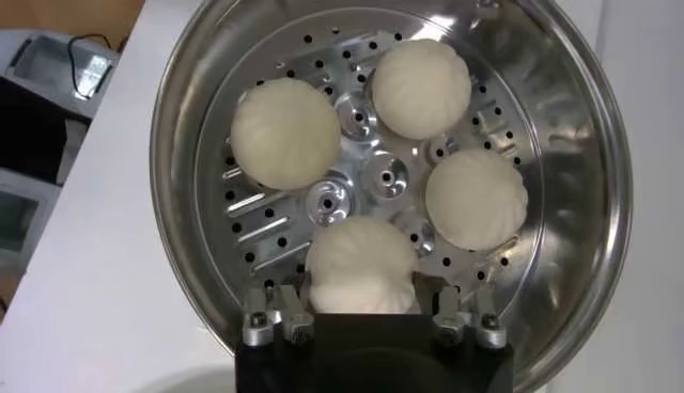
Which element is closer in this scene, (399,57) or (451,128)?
(399,57)

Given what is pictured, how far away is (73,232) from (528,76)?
1.480ft

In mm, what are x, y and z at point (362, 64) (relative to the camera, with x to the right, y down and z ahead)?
(13, -106, 277)

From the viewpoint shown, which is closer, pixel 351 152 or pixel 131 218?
pixel 351 152

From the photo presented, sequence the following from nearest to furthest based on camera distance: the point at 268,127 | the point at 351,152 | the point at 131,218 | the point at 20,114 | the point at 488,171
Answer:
the point at 268,127 < the point at 488,171 < the point at 351,152 < the point at 131,218 < the point at 20,114

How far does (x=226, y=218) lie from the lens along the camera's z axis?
24.4 centimetres

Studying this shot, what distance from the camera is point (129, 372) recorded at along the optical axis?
34.9cm

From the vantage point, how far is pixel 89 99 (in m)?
0.858

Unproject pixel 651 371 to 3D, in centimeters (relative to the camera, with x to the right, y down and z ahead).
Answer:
(40.4, 22.9, 46.1)

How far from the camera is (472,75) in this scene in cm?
28.6

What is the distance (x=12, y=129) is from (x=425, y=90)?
858mm

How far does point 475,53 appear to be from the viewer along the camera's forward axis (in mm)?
285

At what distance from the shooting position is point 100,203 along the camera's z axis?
36.7 cm

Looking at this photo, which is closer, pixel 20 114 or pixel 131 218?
pixel 131 218

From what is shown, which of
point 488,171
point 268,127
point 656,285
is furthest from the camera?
point 656,285

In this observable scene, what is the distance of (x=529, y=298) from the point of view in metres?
0.248

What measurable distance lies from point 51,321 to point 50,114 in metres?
0.611

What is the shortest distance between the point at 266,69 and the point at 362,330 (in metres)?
0.197

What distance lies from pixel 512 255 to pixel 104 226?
15.54 inches

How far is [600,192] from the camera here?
0.231 metres

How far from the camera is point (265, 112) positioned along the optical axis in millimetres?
214

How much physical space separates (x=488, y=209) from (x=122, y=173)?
36.7 cm

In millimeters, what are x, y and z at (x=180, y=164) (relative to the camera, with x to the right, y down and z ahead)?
(-96, -19, 202)
